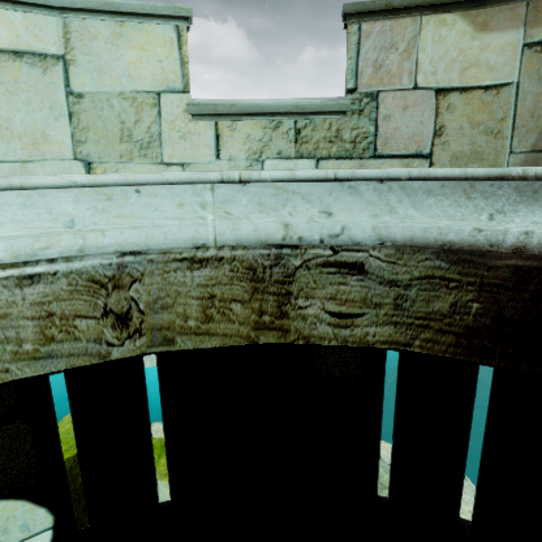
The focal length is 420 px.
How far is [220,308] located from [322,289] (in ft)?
1.28

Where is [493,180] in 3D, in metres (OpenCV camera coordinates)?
(0.72, -0.29, 1.37)

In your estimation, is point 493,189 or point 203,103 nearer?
point 493,189

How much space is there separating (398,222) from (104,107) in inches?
129

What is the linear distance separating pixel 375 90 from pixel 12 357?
369cm

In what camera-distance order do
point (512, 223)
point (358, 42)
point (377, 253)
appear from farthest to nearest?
point (358, 42), point (377, 253), point (512, 223)

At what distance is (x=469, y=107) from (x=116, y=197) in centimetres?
344

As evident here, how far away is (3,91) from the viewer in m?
3.43

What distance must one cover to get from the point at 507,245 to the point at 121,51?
12.0ft

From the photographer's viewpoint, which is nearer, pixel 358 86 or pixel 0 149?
pixel 0 149

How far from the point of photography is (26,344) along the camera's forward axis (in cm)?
139

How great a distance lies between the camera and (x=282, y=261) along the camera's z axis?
1.57m

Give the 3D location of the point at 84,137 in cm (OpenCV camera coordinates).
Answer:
(-169, -120, 379)

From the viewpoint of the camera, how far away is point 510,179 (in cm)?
135

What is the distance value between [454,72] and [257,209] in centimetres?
310

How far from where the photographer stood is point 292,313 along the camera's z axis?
5.29 ft

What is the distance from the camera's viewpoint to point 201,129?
13.3 feet

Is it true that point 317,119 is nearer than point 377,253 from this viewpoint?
No

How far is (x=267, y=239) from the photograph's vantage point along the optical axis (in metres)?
1.49

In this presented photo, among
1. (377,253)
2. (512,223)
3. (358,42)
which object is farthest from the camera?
(358,42)

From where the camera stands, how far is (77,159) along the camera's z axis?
12.5ft

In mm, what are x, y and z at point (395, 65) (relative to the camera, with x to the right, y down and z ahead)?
(1121, -1844, 3817)

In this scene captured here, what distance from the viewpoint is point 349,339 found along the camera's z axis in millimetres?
1603
